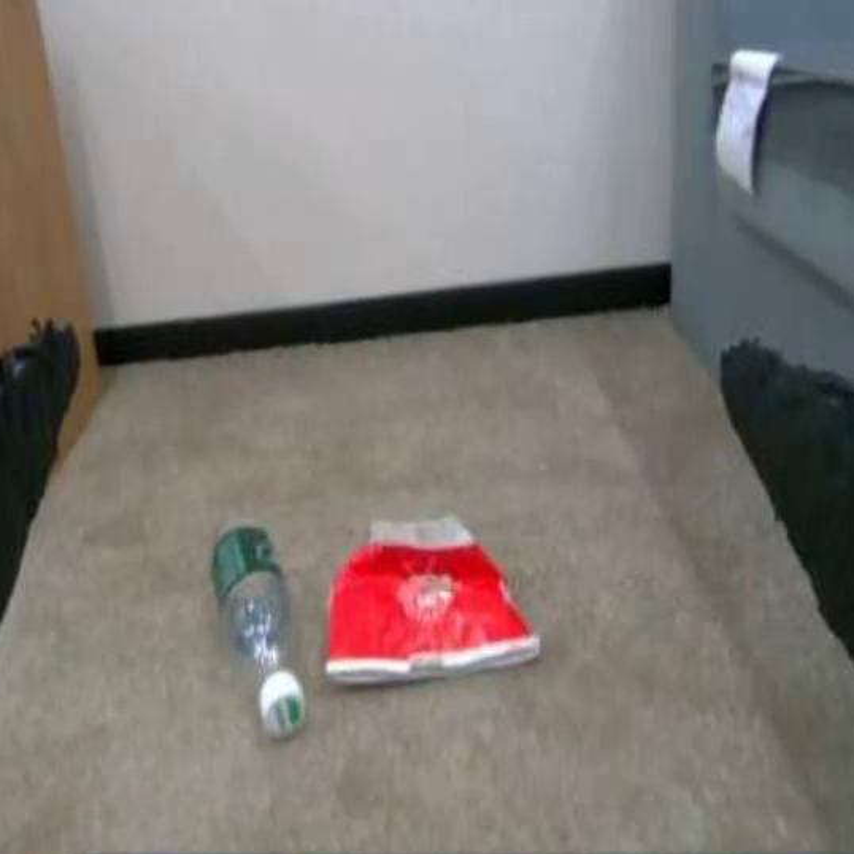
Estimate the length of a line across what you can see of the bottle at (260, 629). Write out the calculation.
Actual size ≈ 5.1 cm
Endpoints: (229, 639), (290, 620)
Size in the image = √((290 - 229)² + (639 - 620)²) = 64 px
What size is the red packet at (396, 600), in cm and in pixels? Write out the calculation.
Actual size ≈ 14.6 cm
Endpoints: (329, 607), (506, 590)
Size in the image = √((506 - 329)² + (607 - 590)²) = 178 px
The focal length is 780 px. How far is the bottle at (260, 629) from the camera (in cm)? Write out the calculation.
Distance from the camera = focal length · actual size / size in the image = 780 · 5.1 / 64 = 62.2 cm
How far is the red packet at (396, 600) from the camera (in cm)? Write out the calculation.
Distance from the camera = focal length · actual size / size in the image = 780 · 14.6 / 178 = 64.0 cm
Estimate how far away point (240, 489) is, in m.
0.871
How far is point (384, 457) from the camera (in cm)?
88.3
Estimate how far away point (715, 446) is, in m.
0.816
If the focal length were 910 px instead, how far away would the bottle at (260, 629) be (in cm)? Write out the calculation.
Distance from the camera = focal length · actual size / size in the image = 910 · 5.1 / 64 = 72.5 cm
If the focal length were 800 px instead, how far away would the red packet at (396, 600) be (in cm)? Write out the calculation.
Distance from the camera = focal length · actual size / size in the image = 800 · 14.6 / 178 = 65.6 cm
